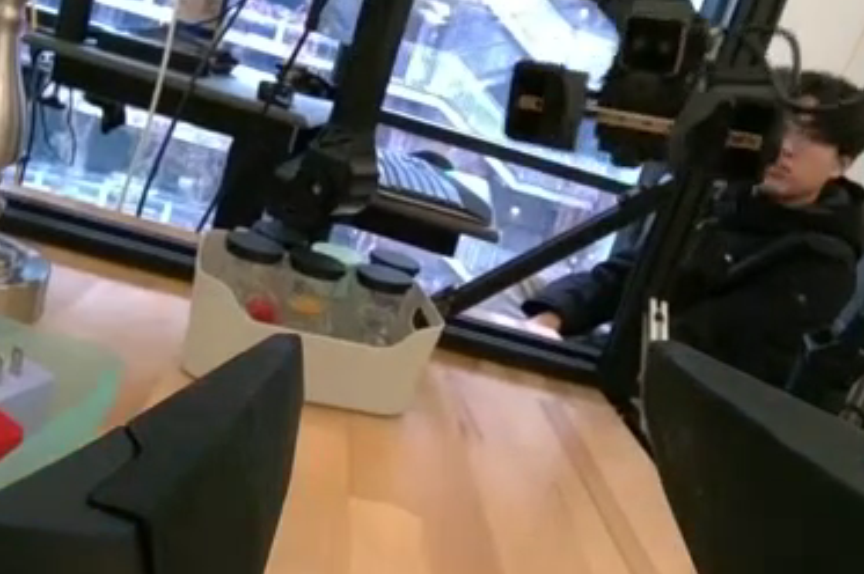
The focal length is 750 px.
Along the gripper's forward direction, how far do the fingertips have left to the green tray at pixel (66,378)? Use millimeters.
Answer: 260
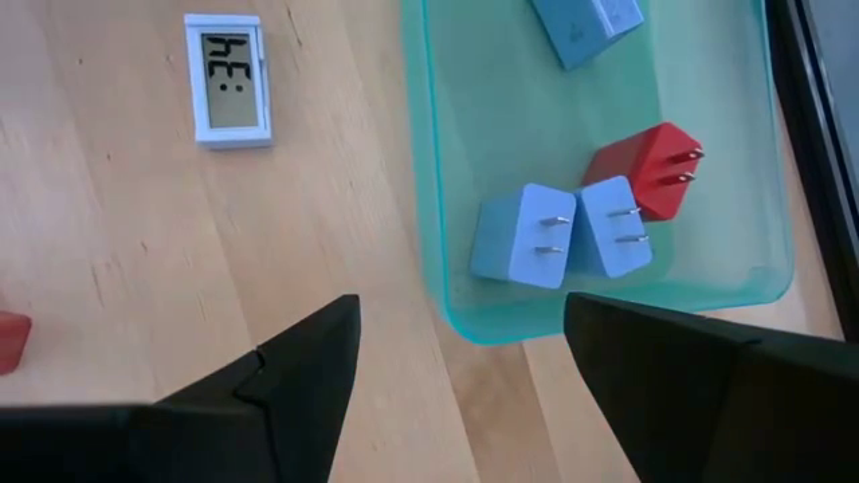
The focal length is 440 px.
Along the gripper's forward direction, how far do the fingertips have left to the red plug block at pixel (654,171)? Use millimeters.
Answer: 118
